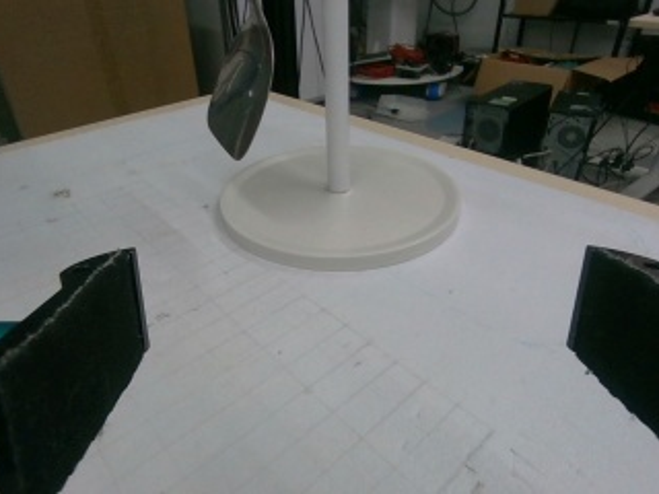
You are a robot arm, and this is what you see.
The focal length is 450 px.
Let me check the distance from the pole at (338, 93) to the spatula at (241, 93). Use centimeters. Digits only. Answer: 7.9
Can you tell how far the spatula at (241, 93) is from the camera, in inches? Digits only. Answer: 12.0
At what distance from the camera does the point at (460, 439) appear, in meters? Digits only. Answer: 0.210
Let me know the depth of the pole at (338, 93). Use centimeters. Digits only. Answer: 34.5
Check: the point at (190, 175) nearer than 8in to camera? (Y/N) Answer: N
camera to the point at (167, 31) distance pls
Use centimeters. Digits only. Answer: 174.3
